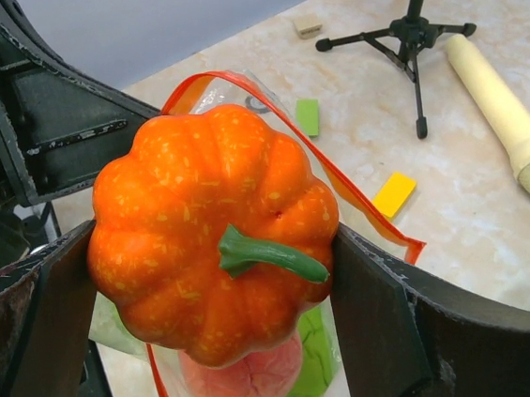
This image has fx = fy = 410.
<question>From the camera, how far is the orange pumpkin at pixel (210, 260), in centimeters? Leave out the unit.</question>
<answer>11.2</answer>
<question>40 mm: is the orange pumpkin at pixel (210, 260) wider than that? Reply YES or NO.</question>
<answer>YES.</answer>
